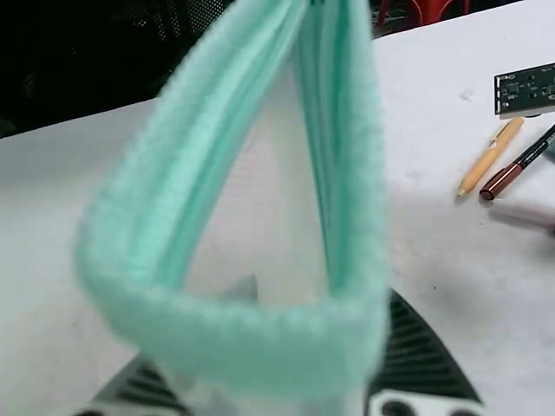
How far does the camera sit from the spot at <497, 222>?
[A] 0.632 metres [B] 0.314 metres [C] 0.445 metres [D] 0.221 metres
B
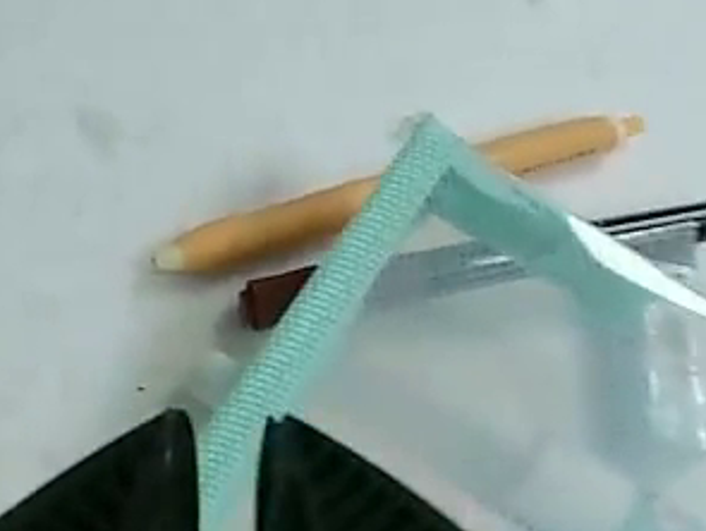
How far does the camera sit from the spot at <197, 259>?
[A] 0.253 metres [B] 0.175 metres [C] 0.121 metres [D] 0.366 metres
A
